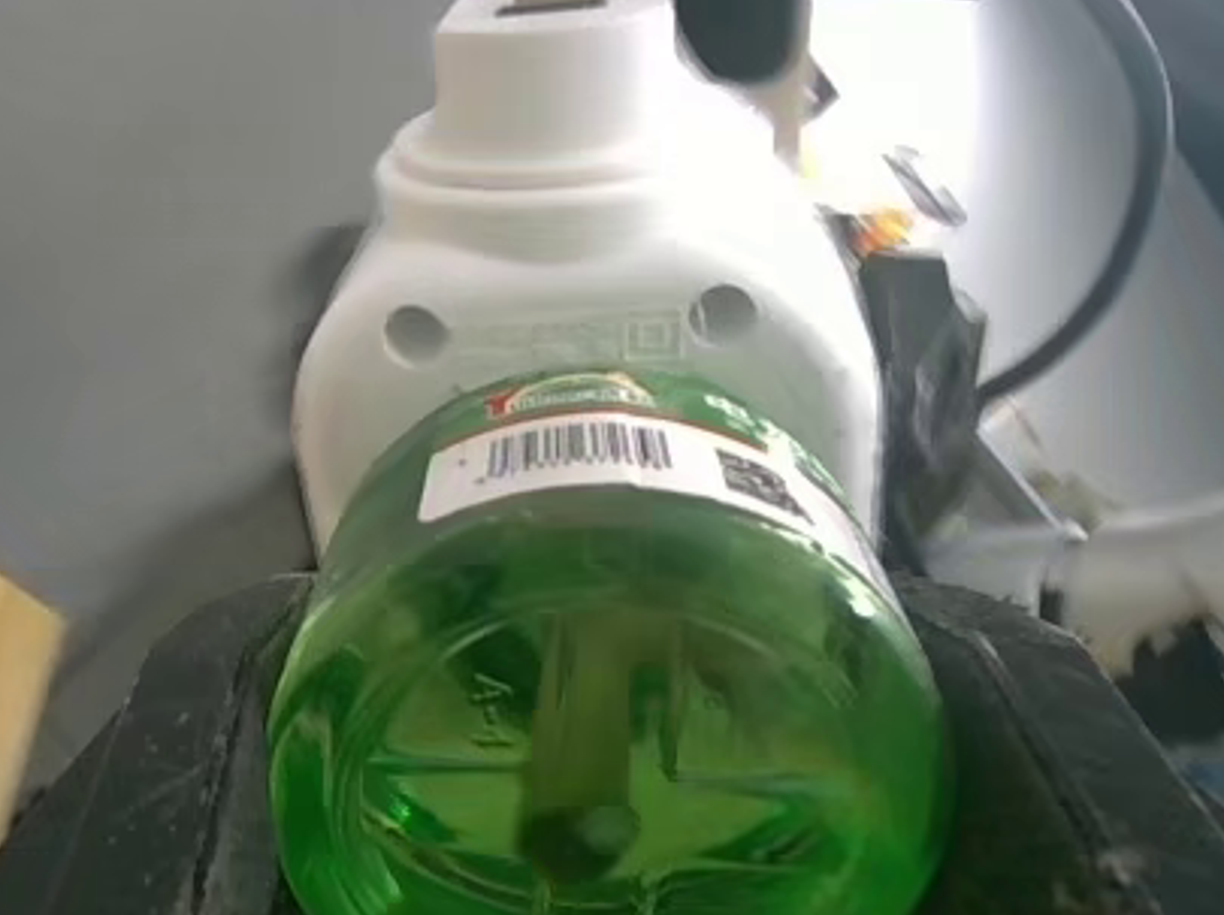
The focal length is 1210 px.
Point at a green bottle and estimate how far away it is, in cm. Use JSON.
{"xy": [608, 714], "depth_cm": 7.4}
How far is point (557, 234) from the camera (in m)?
0.098
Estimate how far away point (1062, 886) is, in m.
0.063
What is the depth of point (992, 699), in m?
0.072
